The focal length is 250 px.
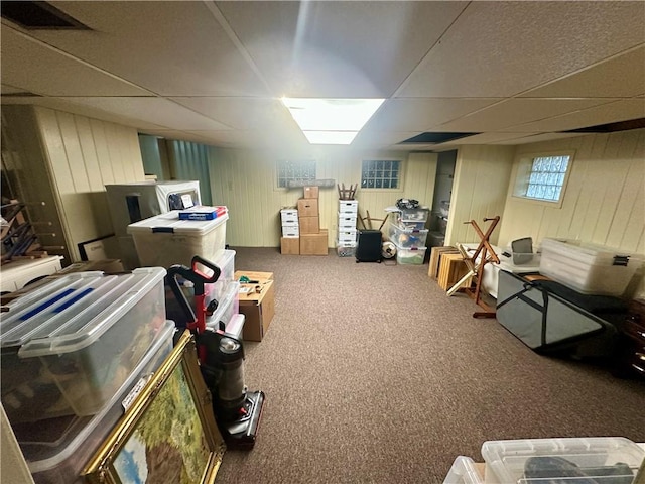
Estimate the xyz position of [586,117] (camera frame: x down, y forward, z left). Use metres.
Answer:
(-0.87, 1.75, -1.85)

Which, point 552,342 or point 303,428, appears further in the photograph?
point 552,342

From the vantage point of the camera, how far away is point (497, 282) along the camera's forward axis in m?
2.96

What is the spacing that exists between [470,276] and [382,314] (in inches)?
52.6

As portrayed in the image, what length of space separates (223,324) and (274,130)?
72.1 inches

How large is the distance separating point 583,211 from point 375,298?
2434mm

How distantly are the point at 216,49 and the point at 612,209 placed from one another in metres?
3.54

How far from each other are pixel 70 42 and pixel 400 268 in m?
4.21

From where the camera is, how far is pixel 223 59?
877mm

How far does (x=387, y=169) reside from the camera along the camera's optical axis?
4.96m

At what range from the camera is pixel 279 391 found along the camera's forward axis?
1868 millimetres

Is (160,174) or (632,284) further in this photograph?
(160,174)

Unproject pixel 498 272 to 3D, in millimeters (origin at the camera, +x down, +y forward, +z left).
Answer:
(355, 2875, -2033)

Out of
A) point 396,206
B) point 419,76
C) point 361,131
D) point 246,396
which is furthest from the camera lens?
point 396,206

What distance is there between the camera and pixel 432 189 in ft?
16.2

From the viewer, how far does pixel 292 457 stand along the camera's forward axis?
1453mm

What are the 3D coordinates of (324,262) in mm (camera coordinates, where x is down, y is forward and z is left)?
(369, 4438, -27)

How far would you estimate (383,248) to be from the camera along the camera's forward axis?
4.53m

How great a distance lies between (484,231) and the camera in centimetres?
402

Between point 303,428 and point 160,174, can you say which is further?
point 160,174

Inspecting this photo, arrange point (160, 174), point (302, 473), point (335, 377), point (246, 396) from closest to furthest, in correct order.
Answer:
point (302, 473) → point (246, 396) → point (335, 377) → point (160, 174)

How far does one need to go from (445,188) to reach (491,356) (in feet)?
11.5

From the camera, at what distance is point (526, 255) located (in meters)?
2.88
